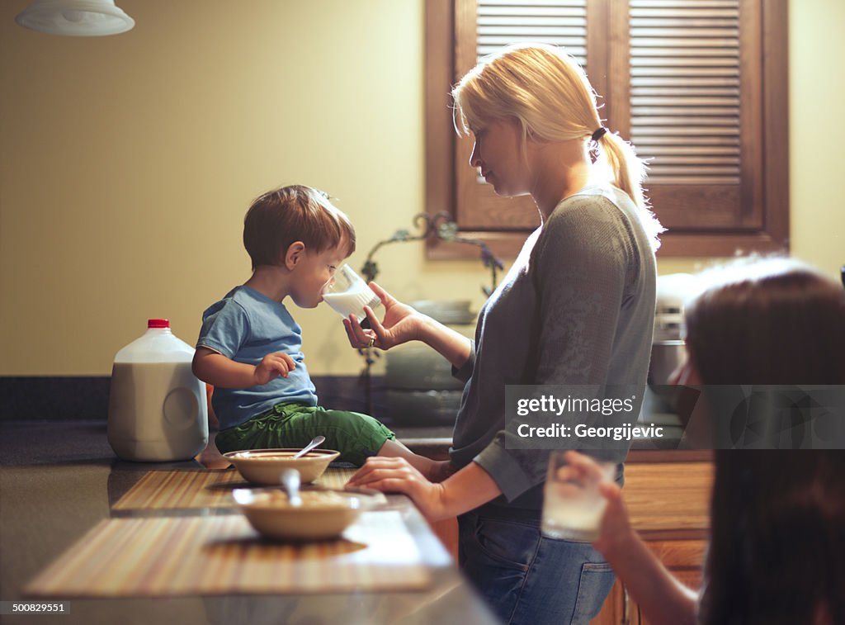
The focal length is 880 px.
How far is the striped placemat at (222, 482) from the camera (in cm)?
110.0
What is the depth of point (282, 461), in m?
1.065
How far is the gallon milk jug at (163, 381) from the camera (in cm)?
139.1
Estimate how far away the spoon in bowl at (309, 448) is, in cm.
115.6
